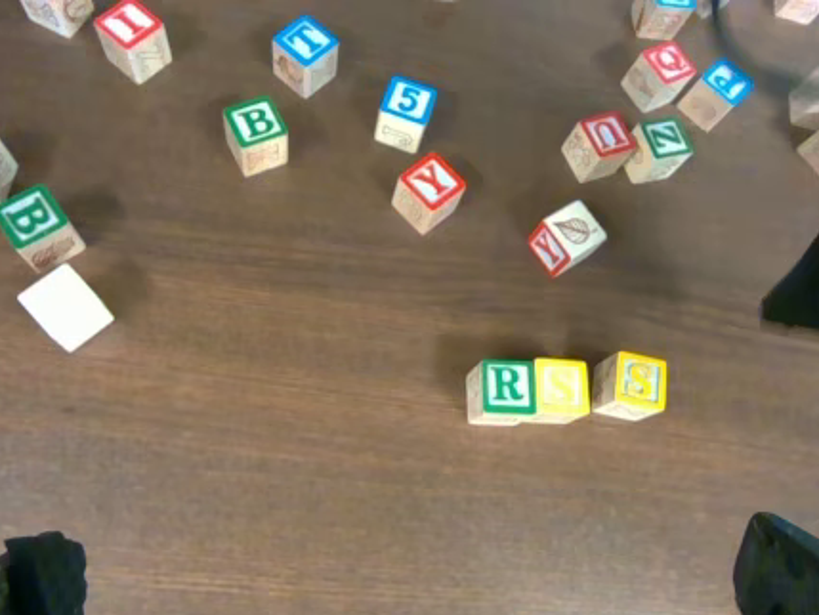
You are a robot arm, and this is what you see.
Query: In which lateral direction, left or right, does the green-faced cube located at column 33, row 220 sit relative to the gripper? Tell me briefly.
Result: Hmm, left.
Query: The red-and-white cube located at column 432, row 184, left of the hand or right of it? Tell me briefly.
Result: Right, that's it.
Query: How far must I push the gripper forward so the fingertips line up with the green-faced cube located at column 33, row 220? In centimetres, please. Tell me briefly.
Result: Approximately 25.1 cm.
Query: How far does the arm still need to advance before the fingertips are even with the red-and-white cube located at column 432, row 184? In centimetres, please. Tell me briefly.
Result: Estimated 30.4 cm.
